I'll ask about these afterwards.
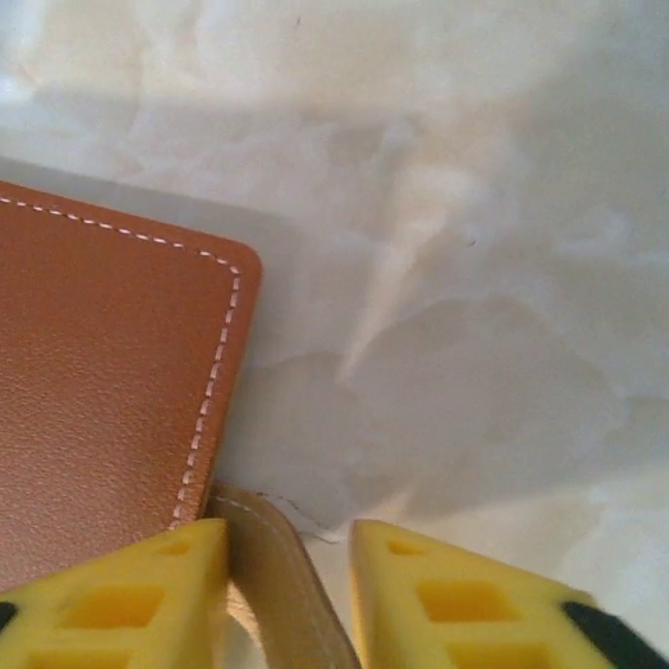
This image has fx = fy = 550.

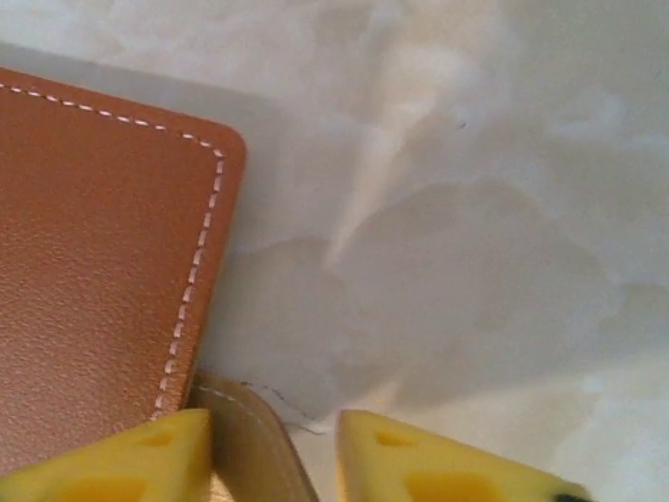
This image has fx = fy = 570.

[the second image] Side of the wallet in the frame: left.
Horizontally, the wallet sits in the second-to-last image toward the left.
